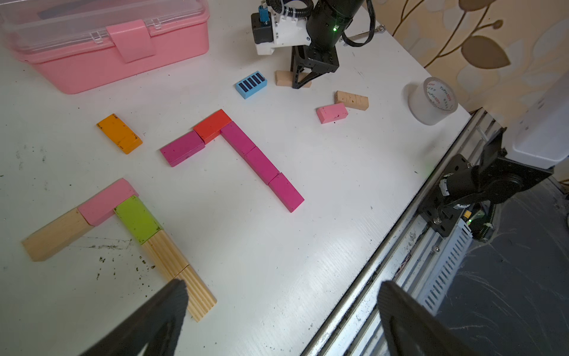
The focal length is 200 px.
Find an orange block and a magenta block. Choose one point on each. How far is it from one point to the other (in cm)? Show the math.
Orange block: at (117, 131), depth ≈ 29.5 cm
Magenta block: at (180, 150), depth ≈ 30.9 cm
Difference in the image plane ≈ 9.1 cm
Depth difference = 30.9 - 29.5 = 1.4 cm
Straight-line distance = sqrt(difference in the image plane^2 + depth difference^2) = sqrt(9.1^2 + 1.4^2) = 9.2 cm
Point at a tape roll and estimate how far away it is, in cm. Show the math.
Position in the image: (435, 95)
Edge pixels: (412, 113), (450, 88)
Size in the image = sqrt((450 - 412)^2 + (113 - 88)^2) = 45 px
Actual size ≈ 10.7 cm
Depth = focal length * actual size / size in the image = 200 * 10.7 / 45 = 47.6 cm
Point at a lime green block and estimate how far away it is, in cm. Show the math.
Position in the image: (133, 213)
Edge pixels: (124, 201), (151, 236)
Size in the image = sqrt((151 - 124)^2 + (236 - 201)^2) = 44 px
Actual size ≈ 5.9 cm
Depth = focal length * actual size / size in the image = 200 * 5.9 / 44 = 26.8 cm
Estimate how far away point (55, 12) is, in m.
0.24
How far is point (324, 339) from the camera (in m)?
0.28
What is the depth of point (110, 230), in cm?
26.6
